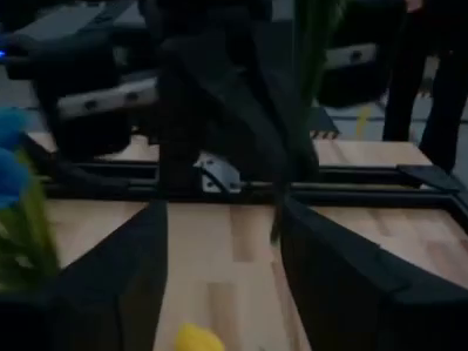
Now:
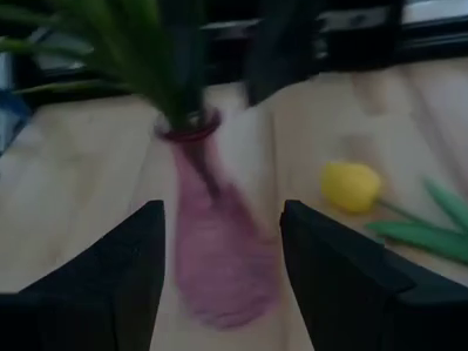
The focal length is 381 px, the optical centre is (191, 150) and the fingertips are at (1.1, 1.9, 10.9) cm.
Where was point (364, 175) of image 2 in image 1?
[210, 344]
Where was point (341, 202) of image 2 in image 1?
out of view
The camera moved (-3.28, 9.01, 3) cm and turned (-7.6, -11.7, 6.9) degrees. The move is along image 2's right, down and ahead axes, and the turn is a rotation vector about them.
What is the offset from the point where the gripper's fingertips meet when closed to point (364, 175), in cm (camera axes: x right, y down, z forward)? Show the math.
In image 1: (210, 344)
Lens distortion: small
Without the rotation = (210, 344) rotated by (7.6, 11.7, -6.9) degrees = (307, 282)
Disparity in y = 282 - 175 = 107 px
Pixels from centre = 282 - 150 = 132 px
Depth = (focal length * move down - pixels from centre * move ahead) / disparity = (381 * 9.01 - 132 * 3) / 107 = (3432.81 - 396) / 107 = 3036.81 / 107 = 28.4 cm
Right of the camera = (x - centre x) * depth / focal length = (364 - 191) * 28.4 / 381 = 12.9 cm
Down from the camera = (y - centre y) * depth / focal length = (175 - 150) * 28.4 / 381 = 1.9 cm
From the fingertips = (right, down, depth) - fingertips = (12.9, 1.9, 28.4) - (1.1, 1.9, 10.9) = (11.8, 0.0, 17.5) cm
Between the fingers? no
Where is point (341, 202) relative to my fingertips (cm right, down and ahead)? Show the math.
In image 1: out of view, so can't triangulate
Depth by eye: about 29.4 cm
Right of the camera = (x - centre x) * depth / focal length = (341 - 191) * 29.4 / 381 = 11.6 cm
Down from the camera = (y - centre y) * depth / focal length = (202 - 150) * 29.4 / 381 = 4.0 cm
From the fingertips = (right, down, depth) - fingertips = (11.6, 4.0, 29.4) - (1.1, 1.9, 10.9) = (10.5, 2.1, 18.5) cm
Between the fingers? no
